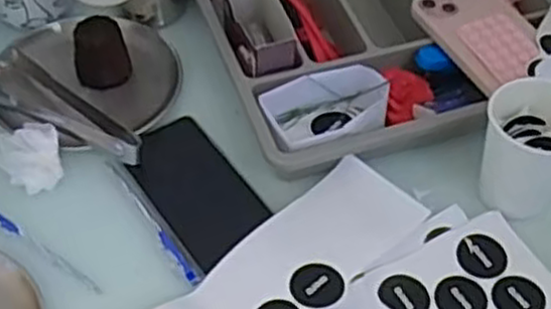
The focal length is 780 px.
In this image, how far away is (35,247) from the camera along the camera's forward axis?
583 millimetres

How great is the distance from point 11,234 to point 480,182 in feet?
1.213

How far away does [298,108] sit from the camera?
66.1 cm

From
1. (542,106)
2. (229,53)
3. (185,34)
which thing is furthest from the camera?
(185,34)

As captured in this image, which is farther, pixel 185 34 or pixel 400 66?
pixel 185 34

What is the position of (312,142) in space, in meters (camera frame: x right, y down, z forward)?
(0.029, -0.009, 0.612)

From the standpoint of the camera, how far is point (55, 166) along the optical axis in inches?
24.29

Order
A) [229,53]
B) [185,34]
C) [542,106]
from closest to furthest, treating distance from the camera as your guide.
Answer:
[542,106]
[229,53]
[185,34]

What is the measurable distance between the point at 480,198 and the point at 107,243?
0.976 feet

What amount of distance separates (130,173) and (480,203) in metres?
0.284

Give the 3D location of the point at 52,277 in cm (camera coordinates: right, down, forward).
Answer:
(-16.2, 9.0, 56.8)

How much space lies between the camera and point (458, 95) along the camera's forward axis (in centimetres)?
67.8

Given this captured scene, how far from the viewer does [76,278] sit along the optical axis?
56.9 centimetres

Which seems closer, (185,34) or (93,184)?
(93,184)

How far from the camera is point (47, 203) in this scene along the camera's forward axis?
603mm

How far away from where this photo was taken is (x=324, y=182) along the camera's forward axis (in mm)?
613

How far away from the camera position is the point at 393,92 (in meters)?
0.664

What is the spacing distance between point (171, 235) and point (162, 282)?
0.038 metres

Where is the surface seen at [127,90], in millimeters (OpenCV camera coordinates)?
(-134, -58, 708)

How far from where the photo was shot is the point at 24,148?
0.619 meters

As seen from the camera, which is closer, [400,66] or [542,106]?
[542,106]

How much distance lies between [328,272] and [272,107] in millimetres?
167

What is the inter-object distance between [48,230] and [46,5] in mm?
232
